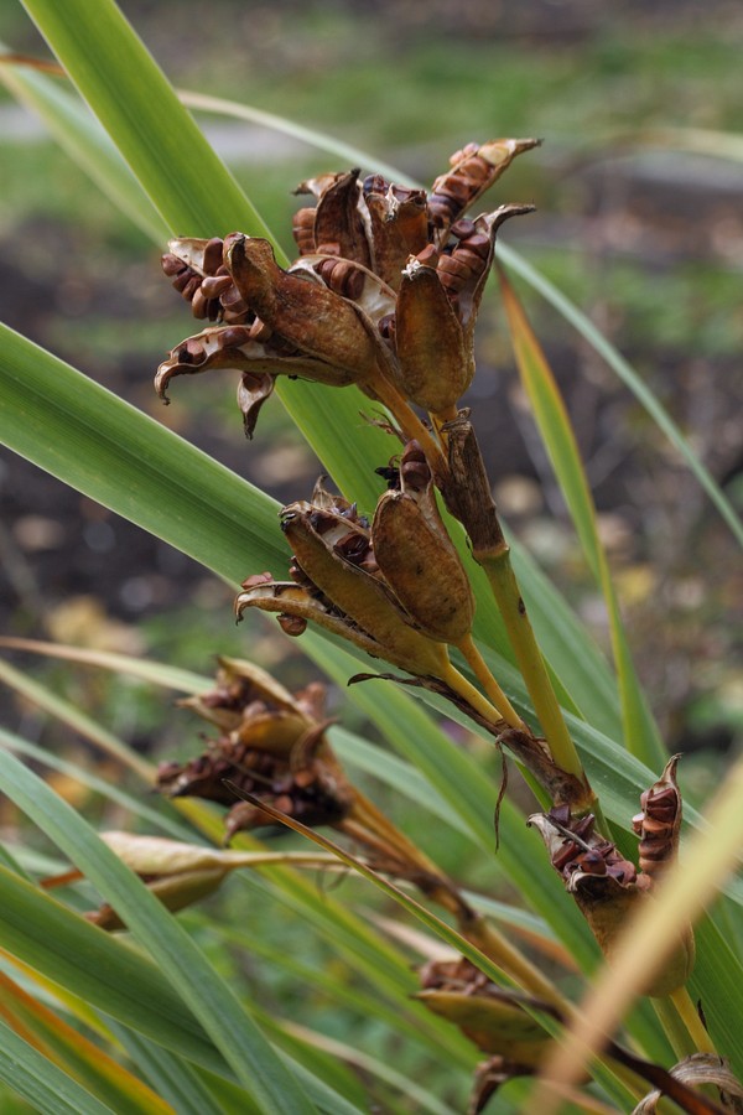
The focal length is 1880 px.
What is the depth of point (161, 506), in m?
0.491
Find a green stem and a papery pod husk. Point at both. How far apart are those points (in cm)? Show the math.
Green stem: at (530, 660), depth ≈ 42.5 cm
Papery pod husk: at (242, 358), depth ≈ 39.4 cm
Offset across the image ≈ 9.0 cm
Depth offset = 42.5 - 39.4 = 3.1 cm
Straight-line distance = √(offset across the image² + depth offset²) = √(9.0² + 3.1²) = 9.5 cm
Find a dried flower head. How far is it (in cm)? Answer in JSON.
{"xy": [349, 289], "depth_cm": 40.4}
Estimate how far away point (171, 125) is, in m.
0.528
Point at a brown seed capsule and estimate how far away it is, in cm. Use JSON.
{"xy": [358, 591], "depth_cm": 41.0}
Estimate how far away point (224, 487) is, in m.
0.497
